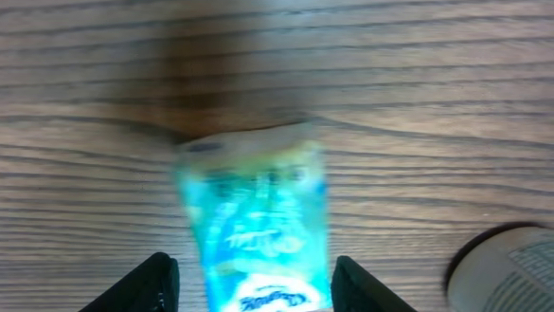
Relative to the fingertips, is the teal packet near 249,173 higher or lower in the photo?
Higher.

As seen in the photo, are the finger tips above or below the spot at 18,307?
Above.

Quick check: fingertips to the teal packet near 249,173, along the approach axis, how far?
Approx. 2.0cm.

